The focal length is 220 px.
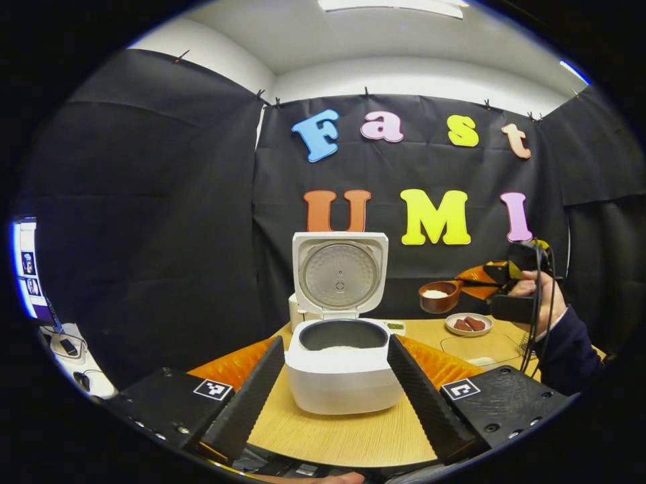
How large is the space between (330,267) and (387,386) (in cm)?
32.4

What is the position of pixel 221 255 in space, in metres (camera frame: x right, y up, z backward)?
(-0.435, -0.065, -0.848)

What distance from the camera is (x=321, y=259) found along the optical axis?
498 millimetres

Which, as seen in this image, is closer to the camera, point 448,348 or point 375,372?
point 375,372

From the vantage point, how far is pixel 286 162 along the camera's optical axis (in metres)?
1.01

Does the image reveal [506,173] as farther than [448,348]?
Yes

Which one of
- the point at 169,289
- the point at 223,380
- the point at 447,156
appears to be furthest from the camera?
the point at 447,156

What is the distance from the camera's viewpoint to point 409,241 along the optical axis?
88.7cm

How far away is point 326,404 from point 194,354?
28.03 inches

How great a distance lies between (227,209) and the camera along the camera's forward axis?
875 mm

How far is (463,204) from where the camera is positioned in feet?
2.69

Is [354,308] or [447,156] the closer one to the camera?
[354,308]

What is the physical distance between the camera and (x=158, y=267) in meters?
0.60

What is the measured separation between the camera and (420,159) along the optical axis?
0.87 metres

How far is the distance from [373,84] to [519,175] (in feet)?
3.42

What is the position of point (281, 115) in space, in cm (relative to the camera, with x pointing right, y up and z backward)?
(-26.2, 84.2, -104.3)

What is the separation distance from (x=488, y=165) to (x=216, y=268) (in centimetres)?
137.2

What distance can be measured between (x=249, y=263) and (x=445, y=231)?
91.9 centimetres

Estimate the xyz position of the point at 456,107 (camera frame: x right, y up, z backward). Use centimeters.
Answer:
(70.6, 85.3, -78.3)

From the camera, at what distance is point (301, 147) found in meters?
1.01

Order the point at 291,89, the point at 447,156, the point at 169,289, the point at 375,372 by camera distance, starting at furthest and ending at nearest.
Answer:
the point at 291,89 → the point at 447,156 → the point at 169,289 → the point at 375,372

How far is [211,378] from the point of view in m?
0.08

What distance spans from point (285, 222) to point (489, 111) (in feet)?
4.55
